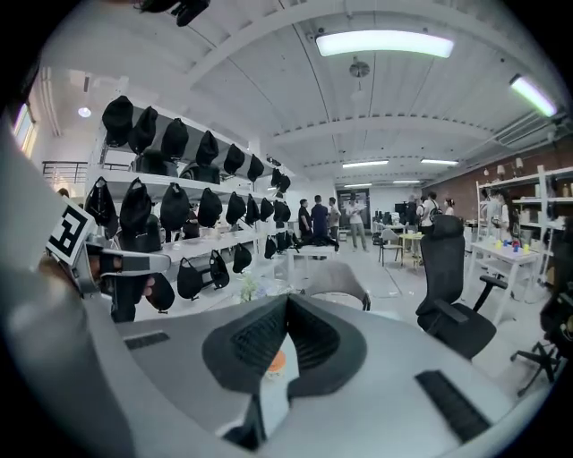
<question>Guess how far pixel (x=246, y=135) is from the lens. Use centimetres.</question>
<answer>~217 centimetres</answer>
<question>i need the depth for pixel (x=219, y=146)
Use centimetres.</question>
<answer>~100 centimetres</answer>
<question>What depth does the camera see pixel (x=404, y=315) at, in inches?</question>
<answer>~47 inches</answer>
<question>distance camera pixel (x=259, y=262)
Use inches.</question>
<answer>~69 inches</answer>
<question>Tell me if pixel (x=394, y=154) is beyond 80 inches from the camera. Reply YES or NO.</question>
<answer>YES</answer>
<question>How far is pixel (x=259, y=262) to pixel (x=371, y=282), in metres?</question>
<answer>~2.00 metres</answer>
